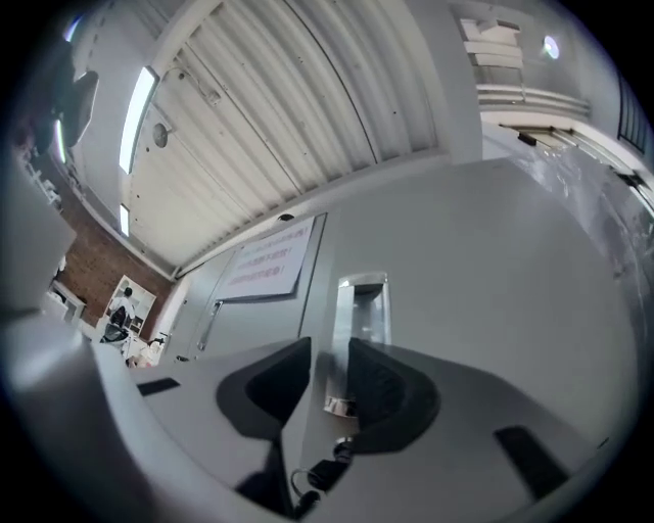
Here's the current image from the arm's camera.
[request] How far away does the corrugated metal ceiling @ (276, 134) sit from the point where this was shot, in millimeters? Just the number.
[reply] 972
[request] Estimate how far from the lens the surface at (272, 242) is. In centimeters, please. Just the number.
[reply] 28.7
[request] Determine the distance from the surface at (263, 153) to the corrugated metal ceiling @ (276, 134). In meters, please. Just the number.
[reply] 0.212
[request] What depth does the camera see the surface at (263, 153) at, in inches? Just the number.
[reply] 43.3
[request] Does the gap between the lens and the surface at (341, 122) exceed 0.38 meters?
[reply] yes
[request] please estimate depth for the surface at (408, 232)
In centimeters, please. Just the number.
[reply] 15.3
